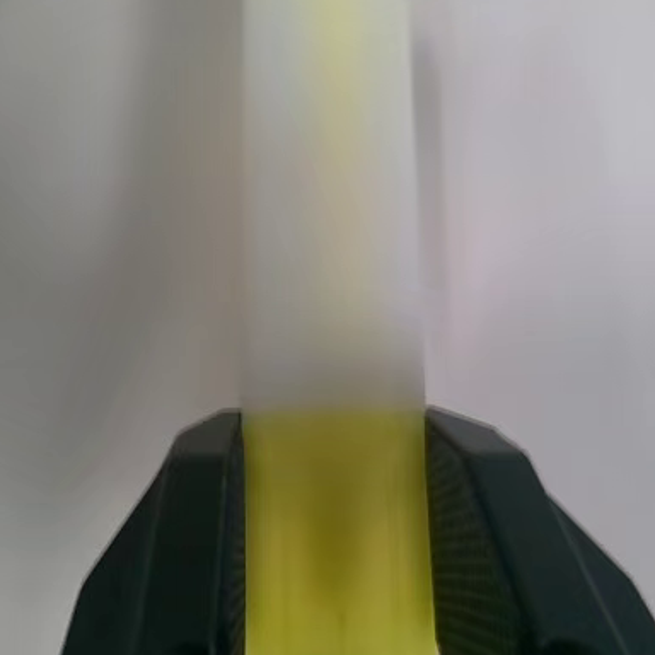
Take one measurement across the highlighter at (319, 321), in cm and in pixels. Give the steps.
True span ≈ 2.3 cm
Opposite edges: (244, 322), (417, 320)
Span in the image = √((417 - 244)² + (322 - 320)²) = 173 px
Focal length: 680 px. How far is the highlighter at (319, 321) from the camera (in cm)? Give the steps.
Depth = focal length · true span / span in the image = 680 · 2.3 / 173 = 9.0 cm
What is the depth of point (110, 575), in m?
0.065
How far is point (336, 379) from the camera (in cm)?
8.7
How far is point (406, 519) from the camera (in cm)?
8.5
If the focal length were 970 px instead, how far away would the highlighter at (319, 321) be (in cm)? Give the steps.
Depth = focal length · true span / span in the image = 970 · 2.3 / 173 = 12.9 cm
